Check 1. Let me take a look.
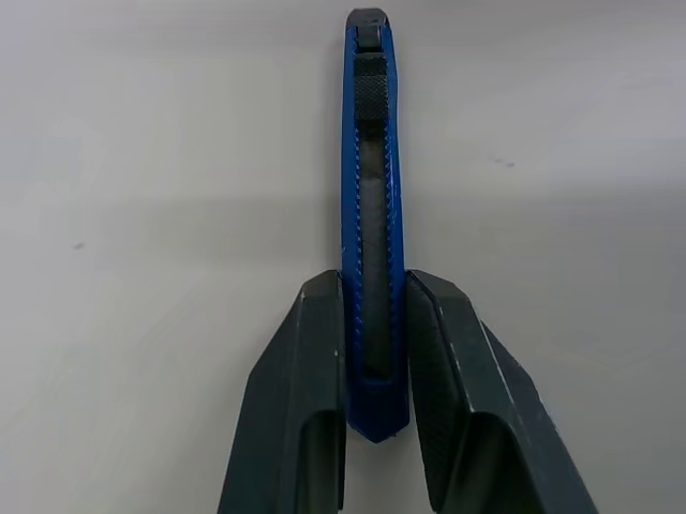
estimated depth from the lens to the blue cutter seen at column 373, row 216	9.7 cm.
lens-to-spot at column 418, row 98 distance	11.3 cm.
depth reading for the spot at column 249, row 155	11.4 cm.
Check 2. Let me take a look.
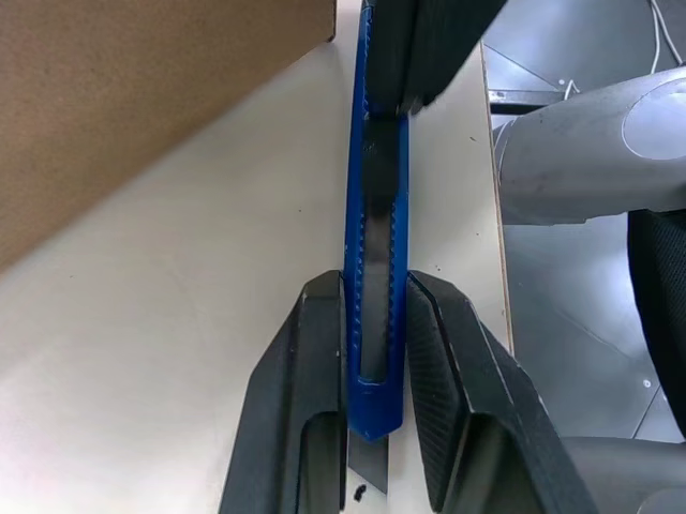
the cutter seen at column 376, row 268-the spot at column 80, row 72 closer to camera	The spot at column 80, row 72.
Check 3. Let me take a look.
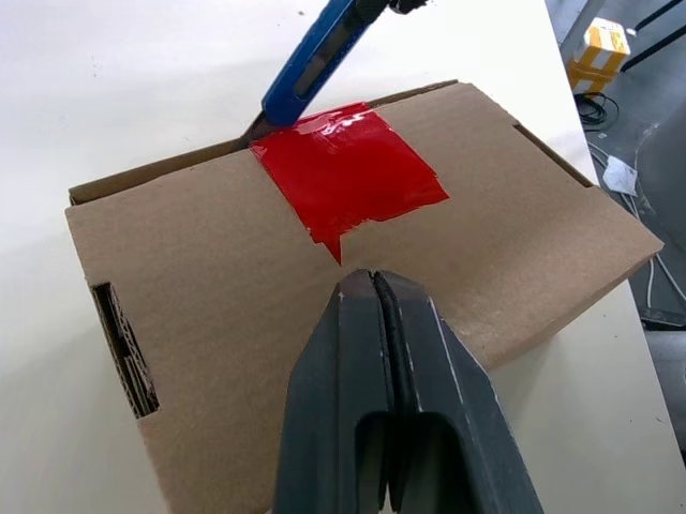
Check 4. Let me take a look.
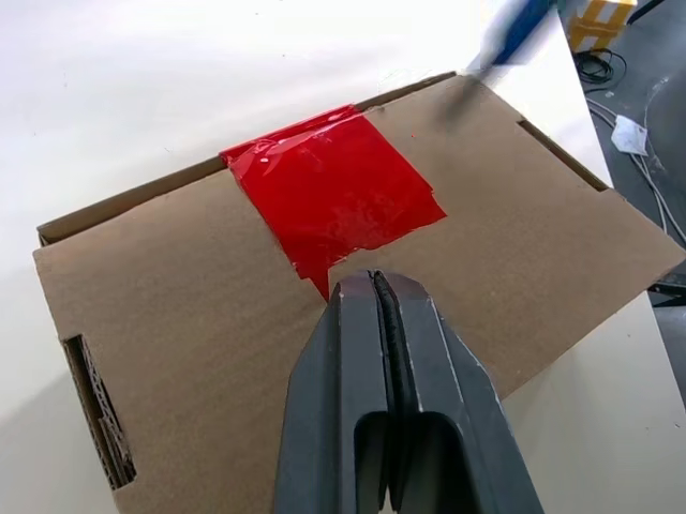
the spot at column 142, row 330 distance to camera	10.2 cm.
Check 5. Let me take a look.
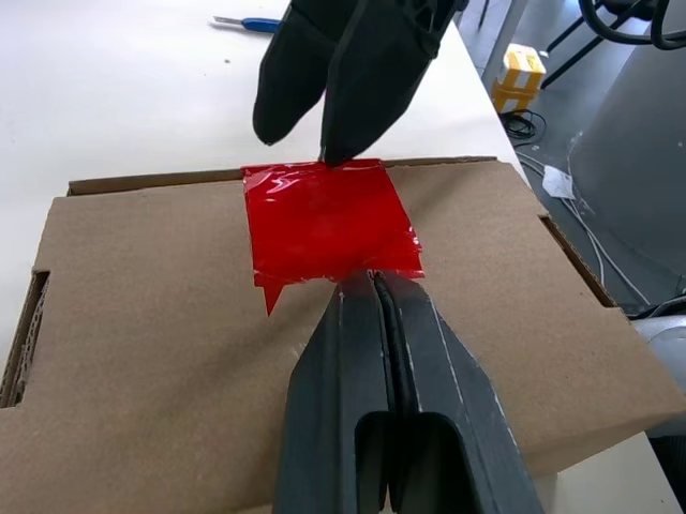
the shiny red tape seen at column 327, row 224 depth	12.8 cm.
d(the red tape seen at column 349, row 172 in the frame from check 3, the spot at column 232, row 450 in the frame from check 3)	8.8 cm.
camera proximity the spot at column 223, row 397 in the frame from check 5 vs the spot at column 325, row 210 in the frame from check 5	The spot at column 223, row 397 in the frame from check 5.
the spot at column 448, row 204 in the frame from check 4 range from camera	13.1 cm.
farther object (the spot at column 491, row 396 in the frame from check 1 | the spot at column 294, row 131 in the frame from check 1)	The spot at column 294, row 131 in the frame from check 1.
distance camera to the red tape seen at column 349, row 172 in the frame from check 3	13.7 cm.
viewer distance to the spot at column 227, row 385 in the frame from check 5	9.1 cm.
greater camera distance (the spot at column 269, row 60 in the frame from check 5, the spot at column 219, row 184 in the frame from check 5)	The spot at column 269, row 60 in the frame from check 5.
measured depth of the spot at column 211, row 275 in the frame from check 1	10.5 cm.
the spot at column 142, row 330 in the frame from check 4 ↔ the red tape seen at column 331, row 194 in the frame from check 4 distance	6.4 cm.
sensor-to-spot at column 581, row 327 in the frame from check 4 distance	11.0 cm.
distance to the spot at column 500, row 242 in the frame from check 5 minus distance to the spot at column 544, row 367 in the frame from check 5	2.7 cm.
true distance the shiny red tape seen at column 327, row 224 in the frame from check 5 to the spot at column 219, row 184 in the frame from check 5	3.7 cm.
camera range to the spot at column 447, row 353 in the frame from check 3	6.6 cm.
